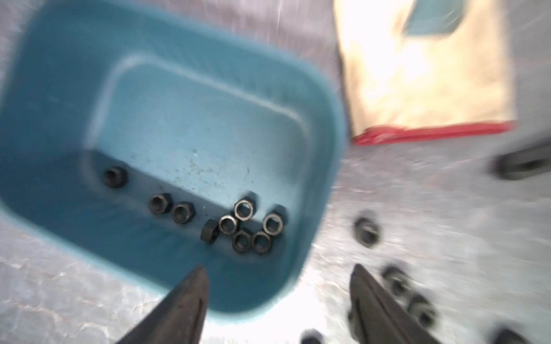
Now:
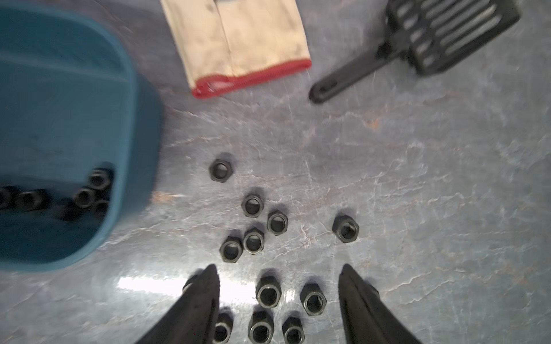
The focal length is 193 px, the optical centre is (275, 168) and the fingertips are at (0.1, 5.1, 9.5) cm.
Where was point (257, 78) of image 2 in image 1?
[433, 134]
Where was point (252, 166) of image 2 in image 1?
[400, 234]
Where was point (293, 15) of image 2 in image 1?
[493, 68]
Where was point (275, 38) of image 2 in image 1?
[465, 92]
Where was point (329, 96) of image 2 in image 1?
[530, 175]
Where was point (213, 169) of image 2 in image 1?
[361, 229]
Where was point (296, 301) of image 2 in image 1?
out of view
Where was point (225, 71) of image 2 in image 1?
[400, 122]
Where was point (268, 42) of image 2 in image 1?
[456, 96]
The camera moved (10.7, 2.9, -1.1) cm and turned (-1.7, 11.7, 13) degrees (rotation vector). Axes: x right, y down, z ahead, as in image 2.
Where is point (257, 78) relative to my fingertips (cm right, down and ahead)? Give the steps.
In image 1: (433, 134)
Lens distortion: small
Without the rotation = (433, 134) rotated by (1.7, -11.7, -13) degrees = (367, 106)
Shift in x = 367 - 257 = 110 px
Pixels from centre = 367 - 275 = 92 px
Depth = (focal length · move right - pixels from centre · move ahead) / shift = (193 · 10.7 - 92 · (-1.1)) / 110 = (2065.1 - (-101.2)) / 110 = 2166.3 / 110 = 19.7 cm
Right of the camera ≈ -1.8 cm
Down from the camera ≈ -8.6 cm
Offset = (right, down, depth) - fingertips = (-1.8, -8.6, 19.7) - (0.1, 5.1, 9.5) = (-1.9, -13.7, 10.2) cm
If I closed now, would that point be between the fingertips? no
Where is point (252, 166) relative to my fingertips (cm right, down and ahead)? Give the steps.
In image 1: (400, 234)
Lens distortion: small
Without the rotation = (400, 234) rotated by (1.7, -11.7, -13) degrees = (359, 199)
Shift in x = 359 - 252 = 107 px
Pixels from centre = 359 - 275 = 84 px
Depth = (focal length · move right - pixels from centre · move ahead) / shift = (193 · 10.7 - 84 · (-1.1)) / 107 = (2065.1 - (-92.4)) / 107 = 2157.5 / 107 = 20.2 cm
Right of the camera = (x - centre x) · depth / focal length = (252 - 275) · 20.2 / 193 = -2.4 cm
Down from the camera = (y - centre y) · depth / focal length = (166 - 168) · 20.2 / 193 = -0.2 cm
Offset = (right, down, depth) - fingertips = (-2.4, -0.2, 20.2) - (0.1, 5.1, 9.5) = (-2.5, -5.3, 10.7) cm
If I closed now, would that point be between the fingertips? no
